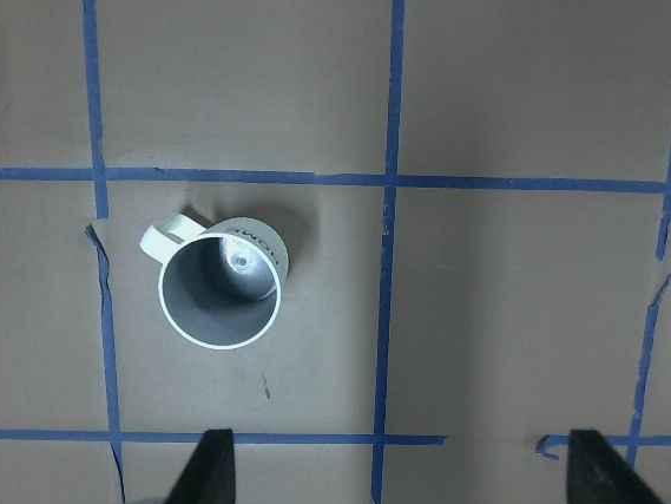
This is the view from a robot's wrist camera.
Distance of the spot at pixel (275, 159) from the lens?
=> 17.6 inches
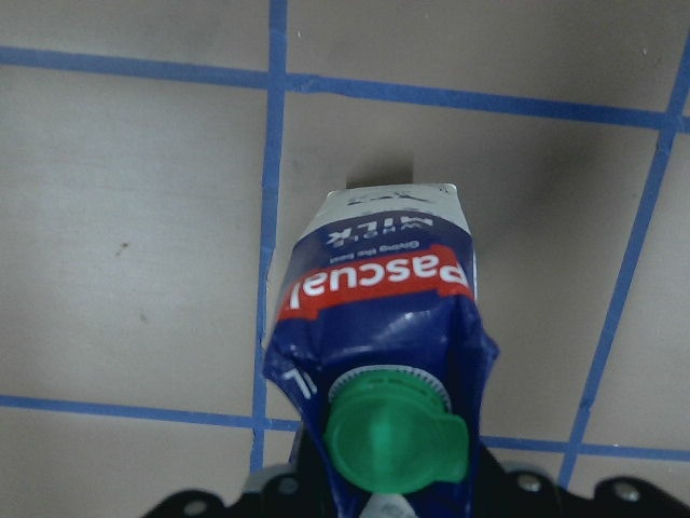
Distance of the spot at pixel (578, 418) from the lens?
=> 14.4 inches
